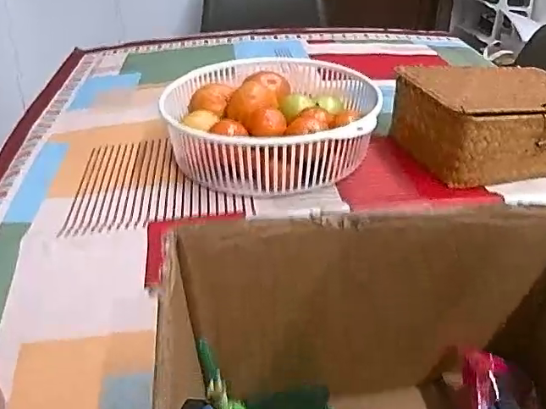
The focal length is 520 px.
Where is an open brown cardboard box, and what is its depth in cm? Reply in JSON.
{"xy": [355, 294], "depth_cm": 28.7}
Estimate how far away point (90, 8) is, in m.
1.54
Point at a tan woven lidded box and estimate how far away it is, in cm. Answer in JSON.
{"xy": [497, 124], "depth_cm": 53.4}
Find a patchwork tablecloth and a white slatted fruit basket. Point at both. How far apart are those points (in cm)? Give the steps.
Patchwork tablecloth: at (58, 244), depth ≈ 45.4 cm
White slatted fruit basket: at (270, 148), depth ≈ 48.7 cm
Offset across the image ≈ 22.8 cm
Depth offset = 48.7 − 45.4 = 3.3 cm
Straight-line distance = √(offset across the image² + depth offset²) = √(22.8² + 3.3²) = 23.0 cm
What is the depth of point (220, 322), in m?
0.28
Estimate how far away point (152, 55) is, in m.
0.91
